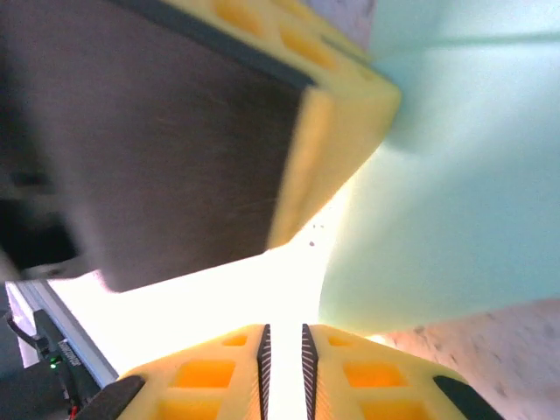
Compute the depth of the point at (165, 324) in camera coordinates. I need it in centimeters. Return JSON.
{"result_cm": 18.6}
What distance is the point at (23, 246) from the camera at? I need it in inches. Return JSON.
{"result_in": 2.5}
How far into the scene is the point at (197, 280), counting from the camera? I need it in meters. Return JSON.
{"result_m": 0.154}
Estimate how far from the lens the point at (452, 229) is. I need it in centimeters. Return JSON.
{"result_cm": 7.7}
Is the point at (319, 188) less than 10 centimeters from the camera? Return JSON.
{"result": true}
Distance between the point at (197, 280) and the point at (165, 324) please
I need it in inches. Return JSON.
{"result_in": 2.0}
